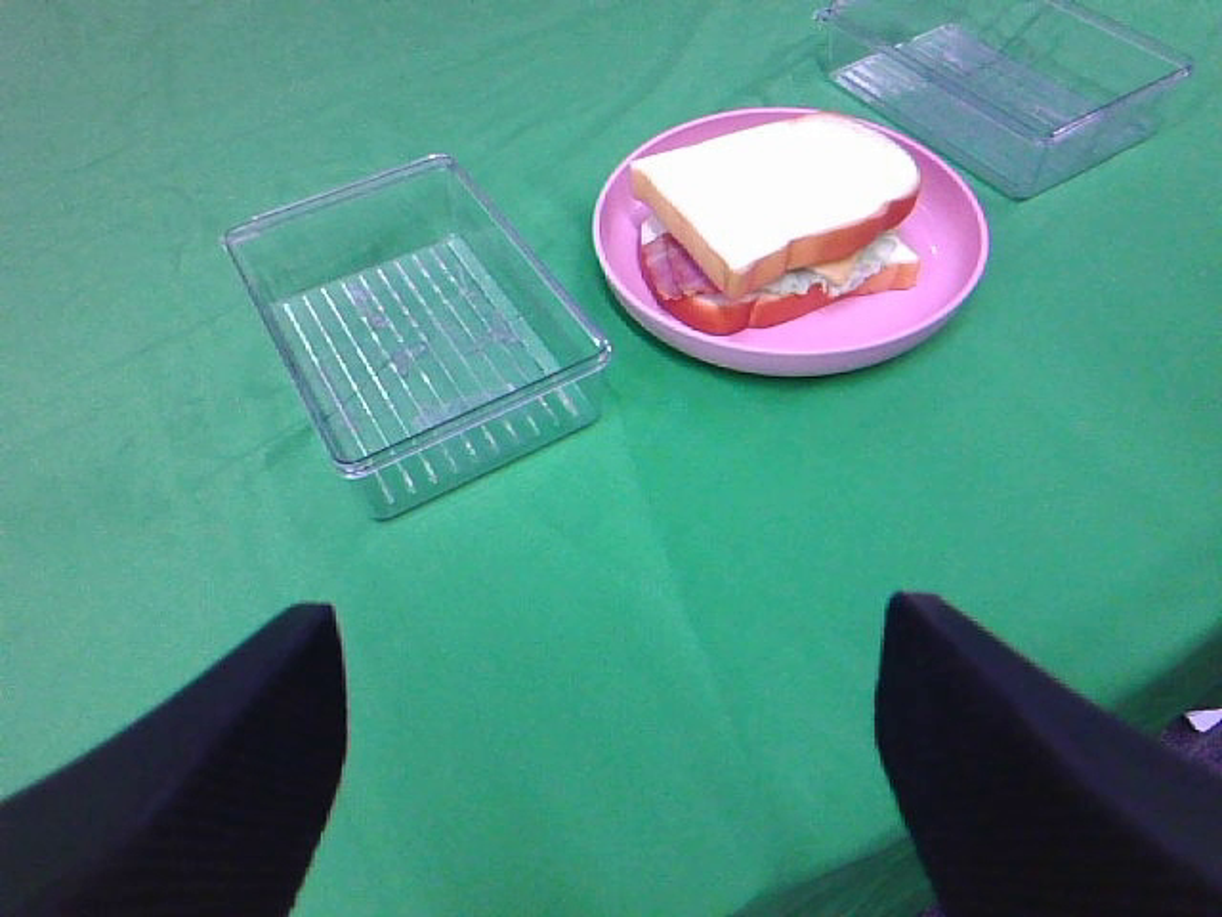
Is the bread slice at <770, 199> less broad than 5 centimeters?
no
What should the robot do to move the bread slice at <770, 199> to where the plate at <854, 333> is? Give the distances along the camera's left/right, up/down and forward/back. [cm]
4.5 centimeters right, 6.9 centimeters down and 0.5 centimeters forward
